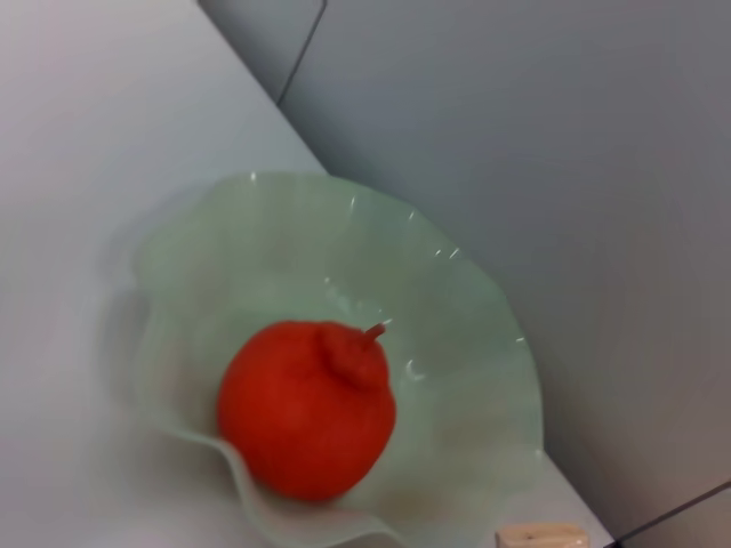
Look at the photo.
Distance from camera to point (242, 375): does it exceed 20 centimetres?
Yep.
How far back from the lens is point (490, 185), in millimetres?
It's about 433 millimetres away.
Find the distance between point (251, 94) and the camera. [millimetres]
Roughly 499 millimetres.
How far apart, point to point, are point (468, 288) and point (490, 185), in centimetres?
Somewhere around 7 centimetres.
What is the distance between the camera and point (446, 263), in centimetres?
41 centimetres or so.
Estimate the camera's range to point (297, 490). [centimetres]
Looks like 30 centimetres.
